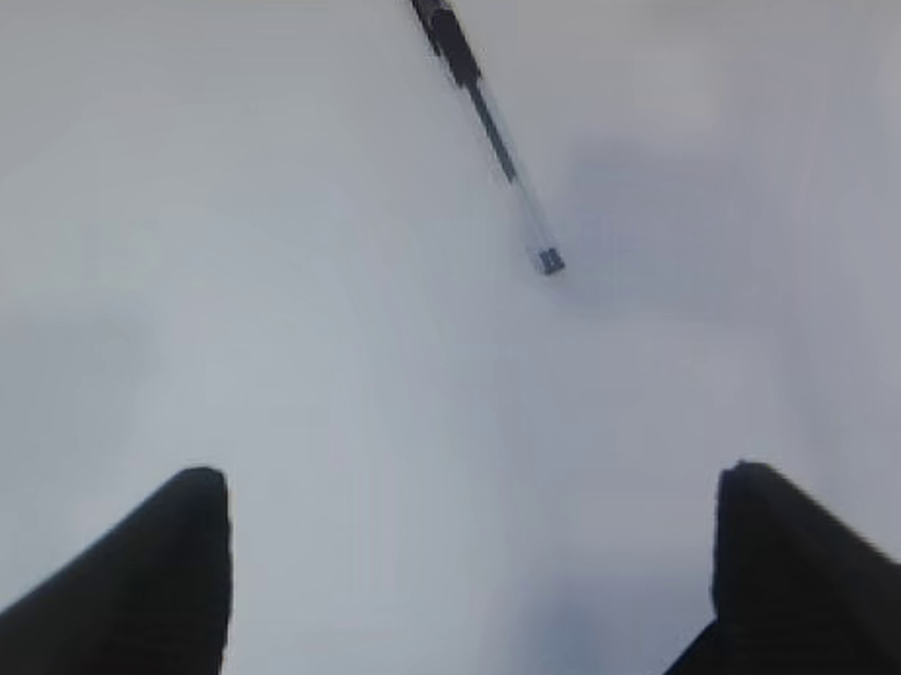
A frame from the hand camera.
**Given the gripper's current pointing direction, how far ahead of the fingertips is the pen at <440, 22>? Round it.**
Still 29 cm.

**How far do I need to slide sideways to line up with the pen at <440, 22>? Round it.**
Something like 1 cm left.

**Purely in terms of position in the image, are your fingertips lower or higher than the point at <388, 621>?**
The fingertips are higher in the image.

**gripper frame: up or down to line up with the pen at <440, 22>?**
Go up.

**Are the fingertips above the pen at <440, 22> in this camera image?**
No.

